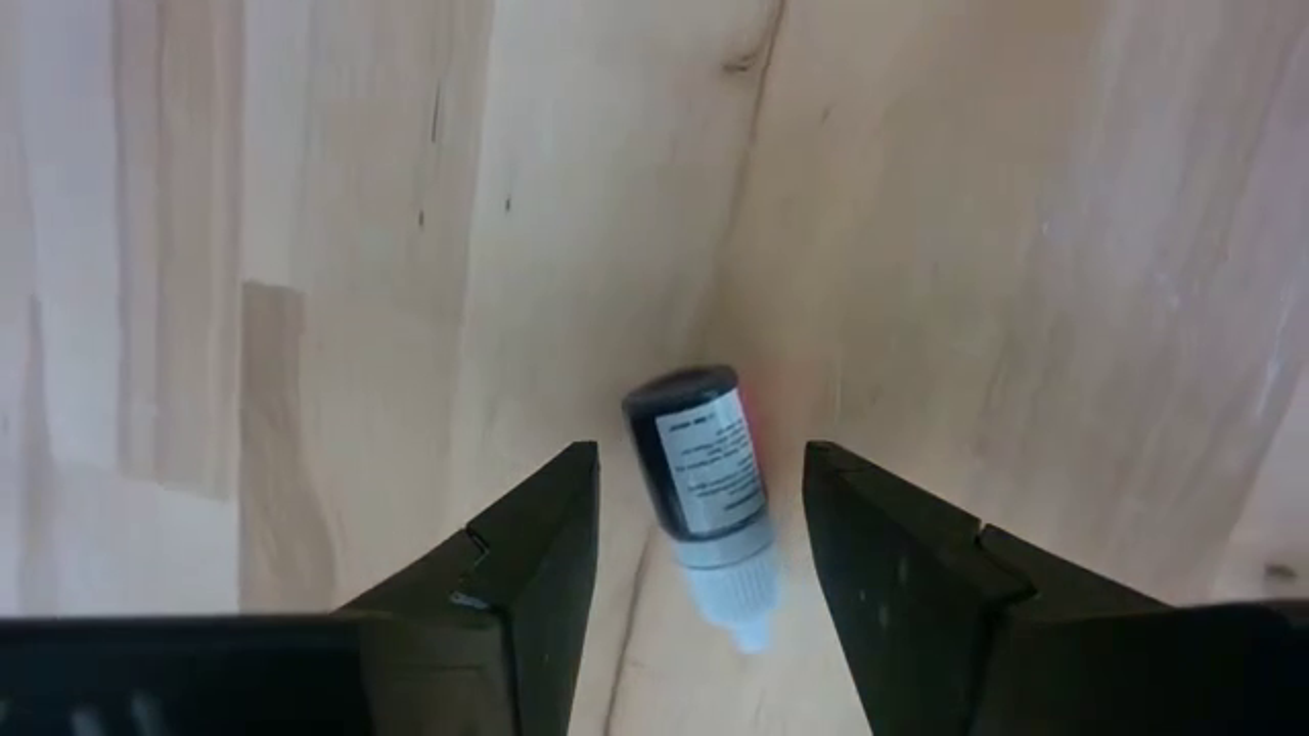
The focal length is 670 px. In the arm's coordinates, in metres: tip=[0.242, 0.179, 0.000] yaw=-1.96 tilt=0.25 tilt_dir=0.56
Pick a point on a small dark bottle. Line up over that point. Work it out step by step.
Small dark bottle: pixel (704, 487)
Where the gripper would land: (714, 475)
Gap right in the picture ≈ -0.001 m
Gap up in the picture ≈ 0.002 m
Picture right, in the arm's axes = (cos(yaw), sin(yaw)) = (cos(-1.96), sin(-1.96)) = (-0.379, -0.925)
Picture up, in the arm's axes = (-sin(yaw), cos(yaw)) = (0.925, -0.379)
Move = gap right × picture right + gap up × picture up = -0.001 × (-0.379, -0.925) + 0.002 × (0.925, -0.379) = (0.002, 0.000) m
New position = tip + move = (0.242, 0.179) + (0.002, 0.000) = (0.244, 0.179) m
Length of the move = √(0.002² + 0.000²) = 0.002 m
Lined up to begin with (within 0.02 m)? 0.002 < 0.02, so yes
